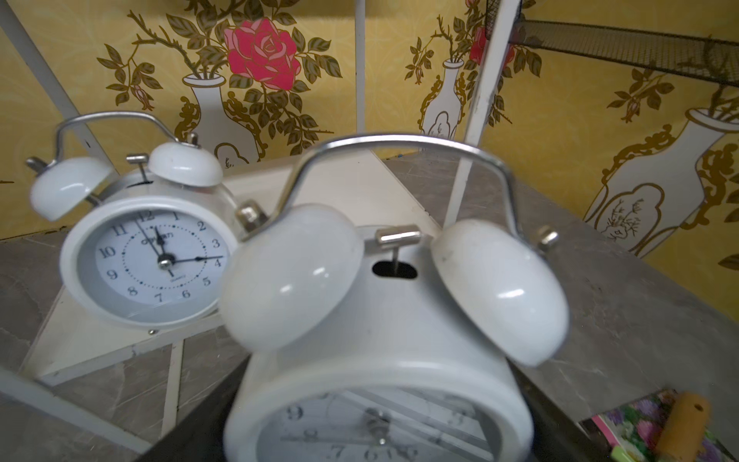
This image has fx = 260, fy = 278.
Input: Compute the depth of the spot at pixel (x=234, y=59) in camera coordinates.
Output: Around 18.3 inches.
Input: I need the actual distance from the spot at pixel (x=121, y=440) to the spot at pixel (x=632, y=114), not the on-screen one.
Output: It comes to 31.4 inches.
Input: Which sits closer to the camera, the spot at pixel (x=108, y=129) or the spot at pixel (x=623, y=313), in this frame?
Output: The spot at pixel (x=623, y=313) is closest.
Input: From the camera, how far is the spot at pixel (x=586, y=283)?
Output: About 15.8 inches.
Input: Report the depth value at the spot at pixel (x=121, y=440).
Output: The spot at pixel (x=121, y=440) sits about 7.9 inches away.
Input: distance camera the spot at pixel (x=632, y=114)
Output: Roughly 18.4 inches from the viewpoint.
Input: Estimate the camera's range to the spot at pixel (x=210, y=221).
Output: Roughly 5.4 inches from the viewpoint.
